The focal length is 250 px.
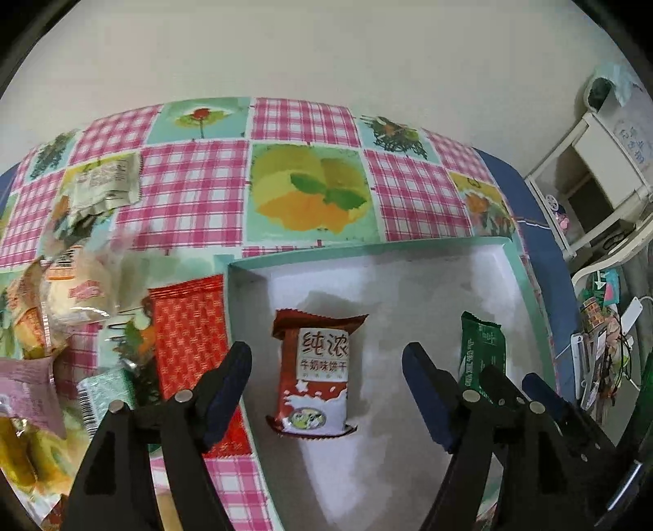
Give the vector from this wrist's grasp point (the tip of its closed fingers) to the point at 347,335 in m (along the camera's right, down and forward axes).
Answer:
(0.013, -0.002, 0.016)

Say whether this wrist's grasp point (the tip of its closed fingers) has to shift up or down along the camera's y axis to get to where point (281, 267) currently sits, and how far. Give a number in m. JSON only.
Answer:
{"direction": "up", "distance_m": 0.043}

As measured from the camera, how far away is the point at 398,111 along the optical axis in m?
0.287

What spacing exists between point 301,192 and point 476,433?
20.5 cm

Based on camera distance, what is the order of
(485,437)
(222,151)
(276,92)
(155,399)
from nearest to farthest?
(485,437)
(155,399)
(222,151)
(276,92)

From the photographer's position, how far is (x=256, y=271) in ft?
0.521

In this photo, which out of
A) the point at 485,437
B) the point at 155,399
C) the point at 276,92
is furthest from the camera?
the point at 276,92

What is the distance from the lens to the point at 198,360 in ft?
0.442

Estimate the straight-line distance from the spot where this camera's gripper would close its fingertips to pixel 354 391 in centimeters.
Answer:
5.2

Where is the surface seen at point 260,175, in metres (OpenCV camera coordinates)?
(-0.057, -0.092, 0.202)

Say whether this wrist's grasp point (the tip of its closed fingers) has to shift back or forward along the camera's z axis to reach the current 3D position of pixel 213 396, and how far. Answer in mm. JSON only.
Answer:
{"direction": "back", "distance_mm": 62}

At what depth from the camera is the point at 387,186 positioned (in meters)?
0.233

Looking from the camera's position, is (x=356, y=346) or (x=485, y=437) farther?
(x=356, y=346)

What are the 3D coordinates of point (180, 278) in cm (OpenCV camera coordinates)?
(-10.4, -0.2, 16.0)

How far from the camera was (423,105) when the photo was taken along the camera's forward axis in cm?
27.8

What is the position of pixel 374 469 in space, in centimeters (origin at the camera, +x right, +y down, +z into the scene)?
(3.4, 13.3, 13.7)

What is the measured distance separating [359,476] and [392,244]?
17.0cm

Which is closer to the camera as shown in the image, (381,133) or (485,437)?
(485,437)

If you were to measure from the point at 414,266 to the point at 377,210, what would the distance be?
0.198 feet

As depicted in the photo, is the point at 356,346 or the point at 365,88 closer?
the point at 356,346

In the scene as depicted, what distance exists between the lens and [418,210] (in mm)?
234

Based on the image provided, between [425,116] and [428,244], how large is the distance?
24.8cm

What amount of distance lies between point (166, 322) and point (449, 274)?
23.4 centimetres

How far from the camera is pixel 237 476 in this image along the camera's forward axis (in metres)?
0.119

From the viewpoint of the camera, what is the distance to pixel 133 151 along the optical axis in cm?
17.8

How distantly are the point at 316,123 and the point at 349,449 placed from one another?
0.309 m

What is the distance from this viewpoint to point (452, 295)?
20.6 centimetres
